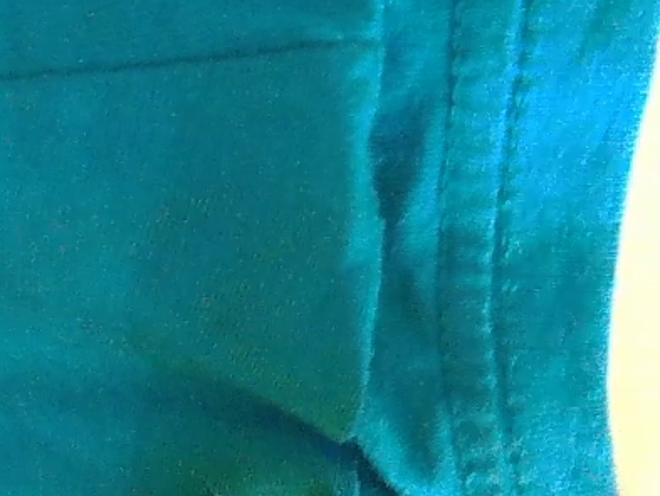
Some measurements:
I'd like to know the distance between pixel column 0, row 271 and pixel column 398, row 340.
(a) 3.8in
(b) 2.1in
b
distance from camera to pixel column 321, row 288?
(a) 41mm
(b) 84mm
b
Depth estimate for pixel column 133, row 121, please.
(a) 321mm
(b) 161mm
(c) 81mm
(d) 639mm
c
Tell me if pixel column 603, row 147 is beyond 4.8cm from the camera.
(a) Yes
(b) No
a
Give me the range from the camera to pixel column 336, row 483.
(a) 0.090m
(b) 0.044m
a
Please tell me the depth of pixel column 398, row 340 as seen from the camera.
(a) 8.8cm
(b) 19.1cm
a
